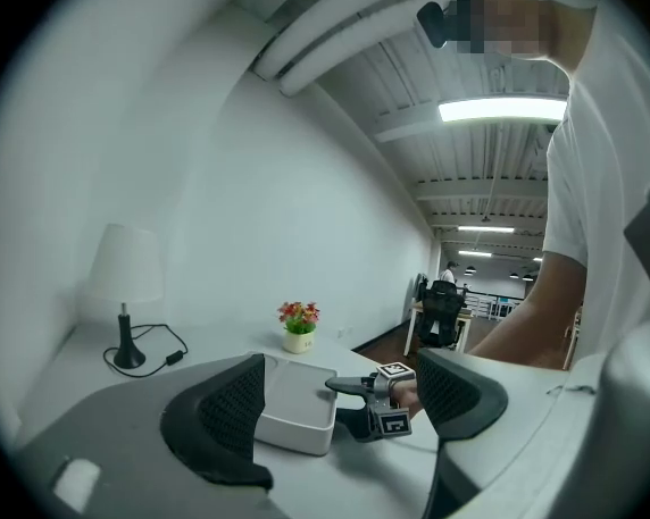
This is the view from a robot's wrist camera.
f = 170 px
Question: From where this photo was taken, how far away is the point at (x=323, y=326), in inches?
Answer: Around 62.2 in.

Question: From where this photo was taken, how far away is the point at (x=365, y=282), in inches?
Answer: Around 80.0 in.

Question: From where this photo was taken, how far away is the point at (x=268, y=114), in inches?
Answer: Around 38.2 in.

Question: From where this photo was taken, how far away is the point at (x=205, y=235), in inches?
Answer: Around 33.3 in.

